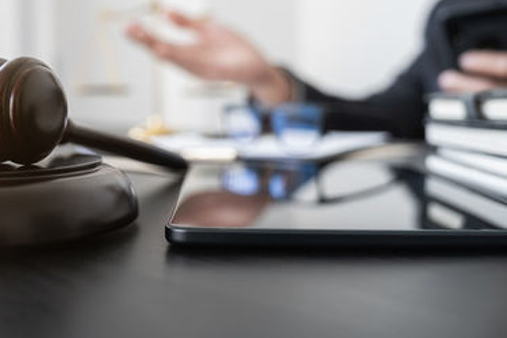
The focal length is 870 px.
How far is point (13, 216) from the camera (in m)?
0.50
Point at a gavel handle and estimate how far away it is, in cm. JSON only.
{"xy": [124, 147], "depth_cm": 60.3}
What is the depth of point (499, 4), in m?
1.12
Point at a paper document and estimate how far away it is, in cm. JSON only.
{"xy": [268, 146], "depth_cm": 97.6}
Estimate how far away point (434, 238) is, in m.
0.50
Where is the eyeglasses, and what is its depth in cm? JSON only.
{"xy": [276, 122], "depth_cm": 96.3}
